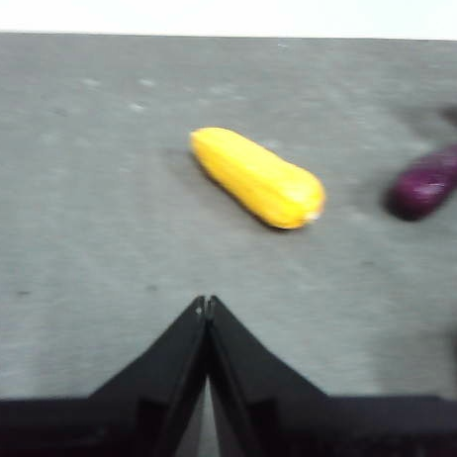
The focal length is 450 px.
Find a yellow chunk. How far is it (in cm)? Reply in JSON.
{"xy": [283, 194], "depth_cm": 30.0}
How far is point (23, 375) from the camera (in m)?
0.218
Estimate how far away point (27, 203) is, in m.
0.324
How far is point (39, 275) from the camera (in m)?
0.270
